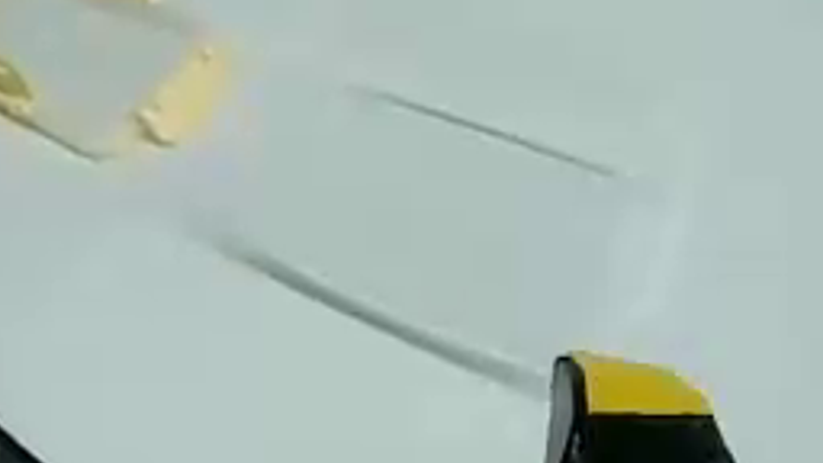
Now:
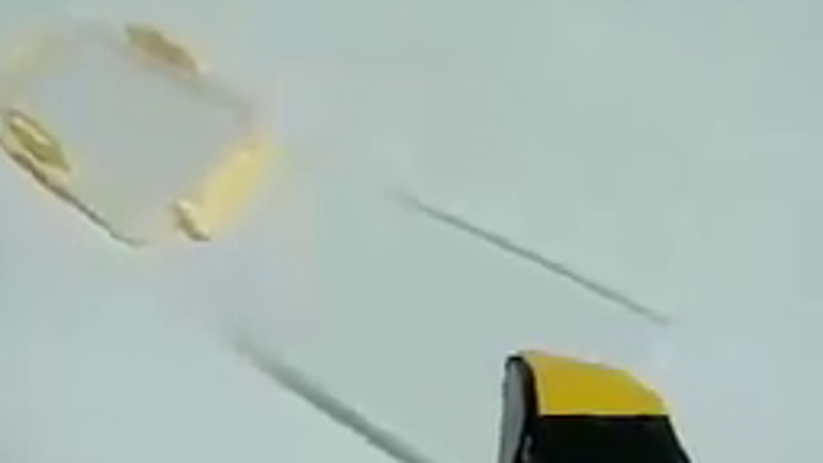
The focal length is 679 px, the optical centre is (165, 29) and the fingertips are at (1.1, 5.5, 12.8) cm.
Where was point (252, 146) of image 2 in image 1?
[209, 58]
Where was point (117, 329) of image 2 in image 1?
[87, 238]
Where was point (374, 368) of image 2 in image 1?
[346, 247]
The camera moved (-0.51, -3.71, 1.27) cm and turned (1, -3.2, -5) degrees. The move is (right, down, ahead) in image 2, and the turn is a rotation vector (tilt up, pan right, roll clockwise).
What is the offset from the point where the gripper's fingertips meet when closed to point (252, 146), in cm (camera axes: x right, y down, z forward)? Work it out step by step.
Match in image 1: (209, 58)
Lens distortion: small
Corrected for the turn = (209, 58) rotated by (-1, 3.2, 5) degrees = (244, 75)
Parallax in y = 75 - 146 = -71 px
Pixels from centre = 75 - 29 = 46 px
Depth = (focal length * move down - pixels from centre * move ahead) / parallax = (679 * (-3.71) - 46 * 1.27) / (-71) = (-2519.09 - 58.42) / (-71) = -2577.51 / (-71) = 36.3 cm
Right of the camera ~ 4.8 cm
Down from the camera ~ 6.4 cm
From the fingertips = (right, down, depth) - fingertips = (4.8, 6.4, 36.3) - (1.1, 5.5, 12.8) = (3.7, 0.9, 23.5) cm
Would the fingertips close on that exact spot? no
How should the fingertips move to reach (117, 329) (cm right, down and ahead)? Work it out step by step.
Match in image 1: (87, 238)
Lens distortion: too large to triangulate
Estimated depth ~ 28.0 cm
Right of the camera ~ -2.1 cm
Down from the camera ~ 13.3 cm
From the fingertips = (right, down, depth) - fingertips = (-2.1, 13.3, 28.0) - (1.1, 5.5, 12.8) = (-3.2, 7.8, 15.2) cm
Would the fingertips close on that exact spot? no
